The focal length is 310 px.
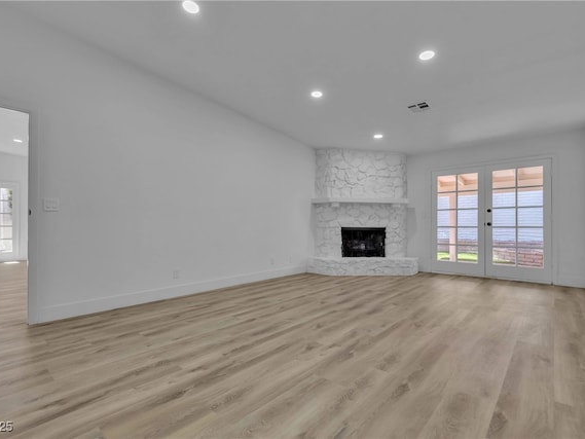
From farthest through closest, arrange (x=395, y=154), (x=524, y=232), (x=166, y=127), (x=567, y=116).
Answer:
(x=395, y=154)
(x=524, y=232)
(x=567, y=116)
(x=166, y=127)

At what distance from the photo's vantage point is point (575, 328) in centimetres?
297

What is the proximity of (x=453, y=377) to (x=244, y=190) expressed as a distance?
12.4ft

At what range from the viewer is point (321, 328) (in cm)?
279

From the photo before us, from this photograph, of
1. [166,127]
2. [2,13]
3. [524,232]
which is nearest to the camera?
[2,13]

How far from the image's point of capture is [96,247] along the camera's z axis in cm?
316

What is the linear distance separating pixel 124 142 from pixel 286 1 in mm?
2243

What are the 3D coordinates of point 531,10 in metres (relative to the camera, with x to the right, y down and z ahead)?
(1.85, -1.62, 2.47)

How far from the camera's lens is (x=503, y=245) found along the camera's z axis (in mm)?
5852

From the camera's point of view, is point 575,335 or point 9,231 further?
point 9,231

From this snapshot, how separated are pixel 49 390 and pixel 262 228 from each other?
380 cm

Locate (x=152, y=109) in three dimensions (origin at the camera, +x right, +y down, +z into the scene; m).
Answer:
(-1.69, -1.32, 3.68)

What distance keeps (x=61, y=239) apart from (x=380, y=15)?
3.50m

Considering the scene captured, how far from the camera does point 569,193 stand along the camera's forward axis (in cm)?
531

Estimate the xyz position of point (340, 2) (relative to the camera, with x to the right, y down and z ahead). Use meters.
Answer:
(0.37, -1.69, 2.42)

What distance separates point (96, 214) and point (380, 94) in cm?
365

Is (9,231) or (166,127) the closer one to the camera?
(166,127)

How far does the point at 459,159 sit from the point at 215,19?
554cm

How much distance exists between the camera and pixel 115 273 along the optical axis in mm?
3310

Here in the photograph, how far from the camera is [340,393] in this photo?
1.70 meters

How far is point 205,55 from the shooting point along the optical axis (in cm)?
319

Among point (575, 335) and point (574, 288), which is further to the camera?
point (574, 288)

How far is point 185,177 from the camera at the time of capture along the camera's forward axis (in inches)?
160
